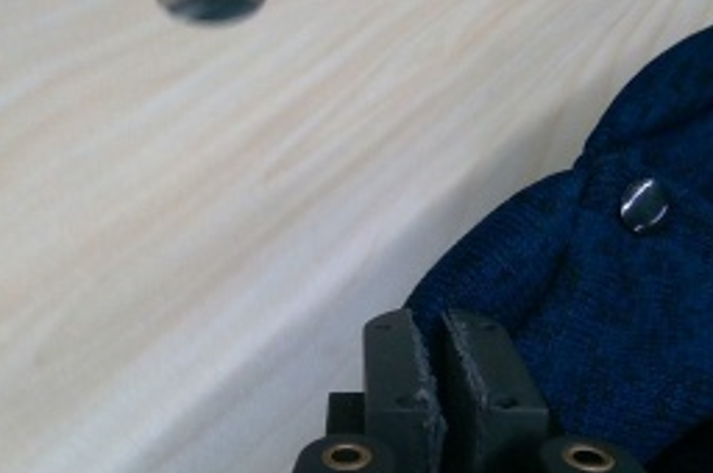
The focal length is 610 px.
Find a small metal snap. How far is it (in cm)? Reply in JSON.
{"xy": [644, 204], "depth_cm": 11.3}
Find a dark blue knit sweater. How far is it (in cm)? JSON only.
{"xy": [692, 310], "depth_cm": 10.3}
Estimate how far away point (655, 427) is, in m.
0.095
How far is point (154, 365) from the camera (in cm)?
18.9
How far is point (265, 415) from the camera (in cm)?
18.6
